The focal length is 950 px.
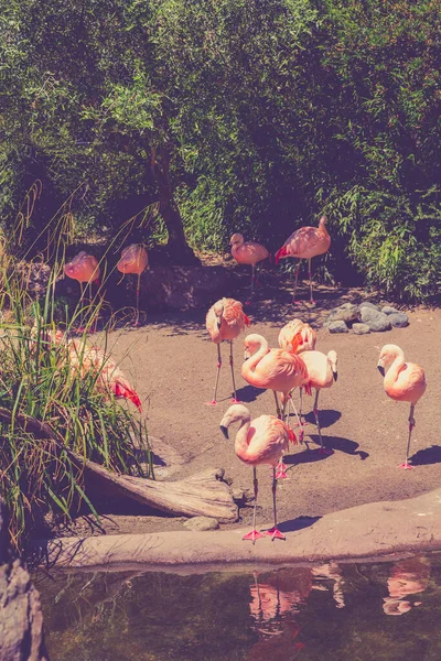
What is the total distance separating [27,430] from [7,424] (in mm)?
137

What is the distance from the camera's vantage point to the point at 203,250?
1377 centimetres

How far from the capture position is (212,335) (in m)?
8.88

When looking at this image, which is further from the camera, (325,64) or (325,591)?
(325,64)

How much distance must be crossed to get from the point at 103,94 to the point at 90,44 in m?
0.53

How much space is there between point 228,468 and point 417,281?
4484 millimetres

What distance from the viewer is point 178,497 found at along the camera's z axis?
667 cm

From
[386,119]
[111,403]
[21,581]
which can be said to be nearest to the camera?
[21,581]

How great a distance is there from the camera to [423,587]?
5.58 m

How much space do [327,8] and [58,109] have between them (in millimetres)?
3571

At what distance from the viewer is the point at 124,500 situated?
6844 millimetres

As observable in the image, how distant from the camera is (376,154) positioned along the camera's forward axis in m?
11.5

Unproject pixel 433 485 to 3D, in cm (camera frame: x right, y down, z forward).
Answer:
(155, 112, 692)

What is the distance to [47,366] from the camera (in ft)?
22.4

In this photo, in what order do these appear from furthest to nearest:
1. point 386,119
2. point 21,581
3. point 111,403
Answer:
point 386,119 → point 111,403 → point 21,581

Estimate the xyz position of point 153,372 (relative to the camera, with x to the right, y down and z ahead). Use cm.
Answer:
(-67, 43, 956)

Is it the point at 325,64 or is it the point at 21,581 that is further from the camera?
the point at 325,64

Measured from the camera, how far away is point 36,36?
1012cm

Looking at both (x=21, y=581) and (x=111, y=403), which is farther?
(x=111, y=403)

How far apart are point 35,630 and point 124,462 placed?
118 inches

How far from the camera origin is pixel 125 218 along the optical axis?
1245 cm

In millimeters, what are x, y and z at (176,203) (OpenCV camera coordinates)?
(-627, -1832, 13734)

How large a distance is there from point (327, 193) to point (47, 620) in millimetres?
7653
